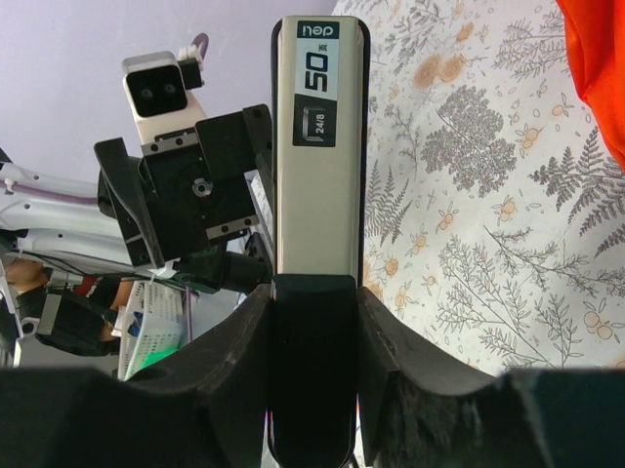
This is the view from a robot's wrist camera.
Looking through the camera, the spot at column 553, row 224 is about 0.294 m away.
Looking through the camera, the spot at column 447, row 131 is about 0.413 m away.
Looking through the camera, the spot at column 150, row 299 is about 1.010 m away.
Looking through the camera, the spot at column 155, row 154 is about 0.335 m away.
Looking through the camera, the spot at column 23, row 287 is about 0.895 m away.
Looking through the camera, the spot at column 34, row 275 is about 0.919 m away.
